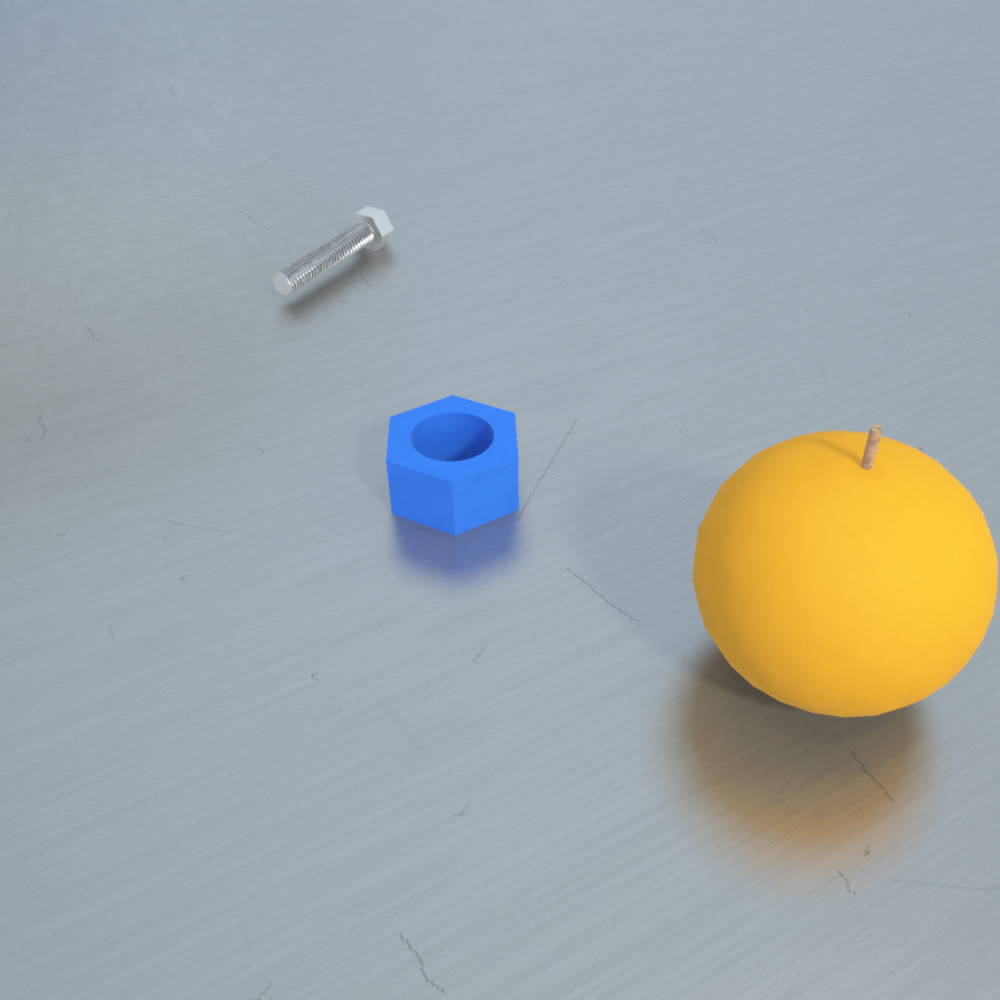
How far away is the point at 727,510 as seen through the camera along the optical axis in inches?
9.14

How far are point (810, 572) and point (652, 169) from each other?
352 mm

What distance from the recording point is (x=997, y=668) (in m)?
0.26

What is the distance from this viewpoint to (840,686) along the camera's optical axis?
0.719 ft

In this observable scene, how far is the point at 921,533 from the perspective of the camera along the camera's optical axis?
212 millimetres

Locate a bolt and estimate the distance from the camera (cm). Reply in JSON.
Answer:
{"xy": [331, 254], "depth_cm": 42.5}

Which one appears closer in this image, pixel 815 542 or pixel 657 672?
pixel 815 542

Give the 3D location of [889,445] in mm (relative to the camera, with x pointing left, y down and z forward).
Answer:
(-88, -12, 231)

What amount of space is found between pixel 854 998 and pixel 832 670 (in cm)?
6.3

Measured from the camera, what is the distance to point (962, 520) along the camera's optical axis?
21.7cm

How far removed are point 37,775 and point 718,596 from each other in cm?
16.3

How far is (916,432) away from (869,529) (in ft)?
0.47

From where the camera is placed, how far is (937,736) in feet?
0.80

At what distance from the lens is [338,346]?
0.39 meters

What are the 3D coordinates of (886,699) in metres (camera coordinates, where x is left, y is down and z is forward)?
(-0.084, 0.043, 0.222)

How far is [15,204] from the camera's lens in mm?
495

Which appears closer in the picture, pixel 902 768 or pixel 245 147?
pixel 902 768

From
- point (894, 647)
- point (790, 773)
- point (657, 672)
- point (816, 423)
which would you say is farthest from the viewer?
point (816, 423)
